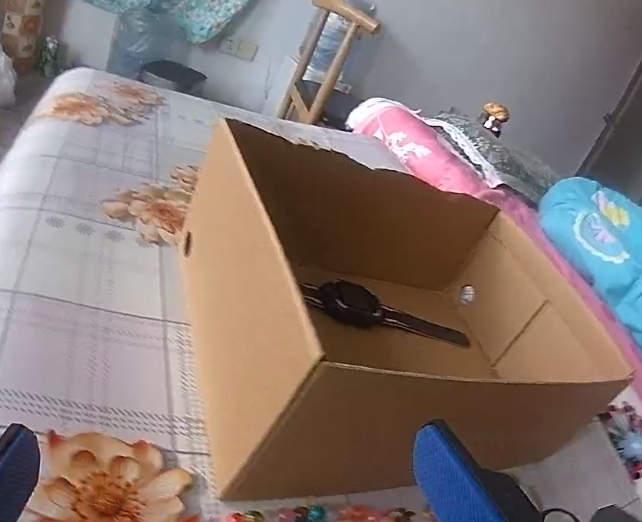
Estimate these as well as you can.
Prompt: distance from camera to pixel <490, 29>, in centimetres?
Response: 216.5 centimetres

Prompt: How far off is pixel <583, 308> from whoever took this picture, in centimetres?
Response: 35.4 centimetres

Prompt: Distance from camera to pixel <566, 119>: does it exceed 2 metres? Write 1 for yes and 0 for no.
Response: 1

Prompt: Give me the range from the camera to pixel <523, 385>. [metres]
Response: 0.208 metres

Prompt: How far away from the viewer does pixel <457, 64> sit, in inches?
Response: 88.9 inches

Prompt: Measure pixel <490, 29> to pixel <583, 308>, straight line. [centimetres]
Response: 231.2 centimetres

